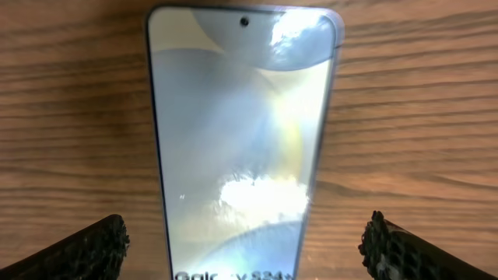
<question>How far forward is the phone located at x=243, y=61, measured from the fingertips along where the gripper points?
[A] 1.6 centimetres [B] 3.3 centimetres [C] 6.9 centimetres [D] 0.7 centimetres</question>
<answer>B</answer>
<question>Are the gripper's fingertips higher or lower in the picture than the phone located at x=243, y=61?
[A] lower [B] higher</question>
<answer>A</answer>
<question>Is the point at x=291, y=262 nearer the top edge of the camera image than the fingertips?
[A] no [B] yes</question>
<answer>A</answer>
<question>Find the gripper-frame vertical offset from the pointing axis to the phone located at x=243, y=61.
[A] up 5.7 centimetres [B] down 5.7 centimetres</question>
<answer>A</answer>
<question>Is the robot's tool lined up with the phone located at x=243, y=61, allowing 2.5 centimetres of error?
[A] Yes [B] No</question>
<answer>B</answer>
